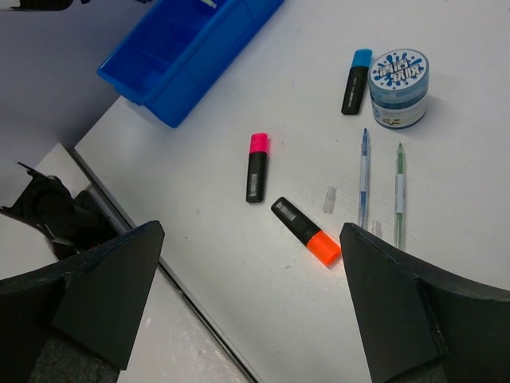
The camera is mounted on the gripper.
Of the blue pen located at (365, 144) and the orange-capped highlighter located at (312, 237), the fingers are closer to the orange-capped highlighter.
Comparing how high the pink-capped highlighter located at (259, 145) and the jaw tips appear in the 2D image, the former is higher.
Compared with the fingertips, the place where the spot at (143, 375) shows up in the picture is lower.
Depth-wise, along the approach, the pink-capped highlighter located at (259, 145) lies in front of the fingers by 25.5 cm.
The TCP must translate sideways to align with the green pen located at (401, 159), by 17.0 cm right.
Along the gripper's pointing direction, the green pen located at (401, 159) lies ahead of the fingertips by 18.5 cm.
